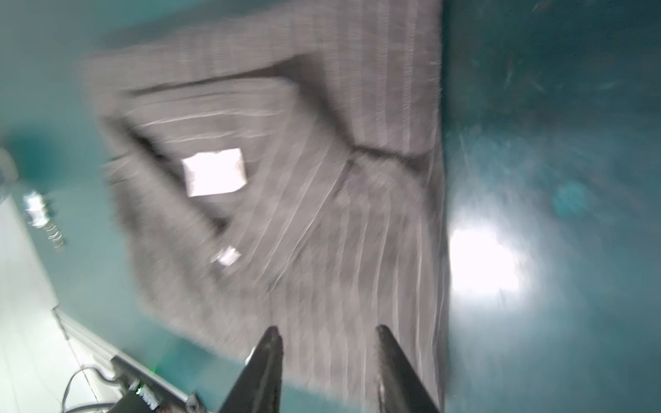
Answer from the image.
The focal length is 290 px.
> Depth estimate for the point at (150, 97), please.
177 mm
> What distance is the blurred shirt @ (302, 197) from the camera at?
161 mm
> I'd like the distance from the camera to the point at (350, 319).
179 mm
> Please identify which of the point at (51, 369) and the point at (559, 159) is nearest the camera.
The point at (559, 159)
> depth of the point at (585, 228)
131 mm
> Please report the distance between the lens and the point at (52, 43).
264 mm
